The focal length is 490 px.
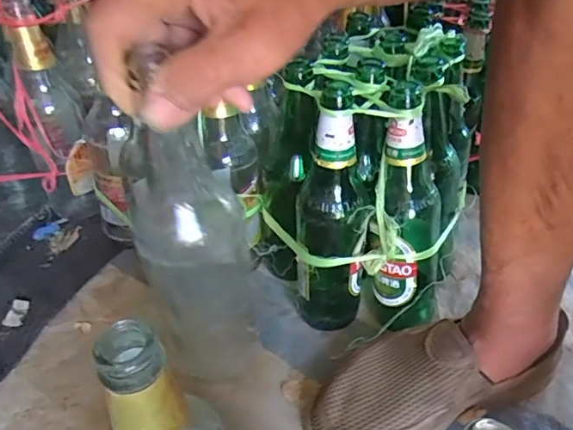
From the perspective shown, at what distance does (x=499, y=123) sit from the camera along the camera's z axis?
304 millimetres

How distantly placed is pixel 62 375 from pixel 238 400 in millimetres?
184

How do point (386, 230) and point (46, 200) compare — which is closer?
point (386, 230)

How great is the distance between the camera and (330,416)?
433 millimetres

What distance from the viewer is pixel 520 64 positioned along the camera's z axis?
0.864ft

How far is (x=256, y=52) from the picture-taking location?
237mm

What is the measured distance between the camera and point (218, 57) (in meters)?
0.234

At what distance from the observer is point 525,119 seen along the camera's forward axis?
28.2 cm

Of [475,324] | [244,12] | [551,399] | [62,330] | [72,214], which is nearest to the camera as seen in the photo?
[244,12]

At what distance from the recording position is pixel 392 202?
1.464ft

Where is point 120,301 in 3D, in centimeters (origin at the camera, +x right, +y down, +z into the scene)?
(-18.5, 9.8, 57.3)

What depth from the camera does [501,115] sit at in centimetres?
29.9

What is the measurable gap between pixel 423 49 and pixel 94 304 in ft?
1.477

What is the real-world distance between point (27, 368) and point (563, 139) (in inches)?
20.66

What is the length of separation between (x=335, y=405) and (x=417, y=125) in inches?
10.27

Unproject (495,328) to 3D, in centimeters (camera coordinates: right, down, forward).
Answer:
(18.2, 9.8, 40.7)

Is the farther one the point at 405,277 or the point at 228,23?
the point at 405,277

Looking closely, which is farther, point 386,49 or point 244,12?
point 386,49

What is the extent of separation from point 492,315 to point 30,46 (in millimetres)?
546

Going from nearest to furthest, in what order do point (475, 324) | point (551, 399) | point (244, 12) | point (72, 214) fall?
point (244, 12) → point (475, 324) → point (551, 399) → point (72, 214)

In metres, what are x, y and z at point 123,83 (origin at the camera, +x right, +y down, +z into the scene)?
(-0.080, -0.066, 0.251)

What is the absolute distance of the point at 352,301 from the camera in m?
0.514

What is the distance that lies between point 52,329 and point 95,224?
16.3 centimetres
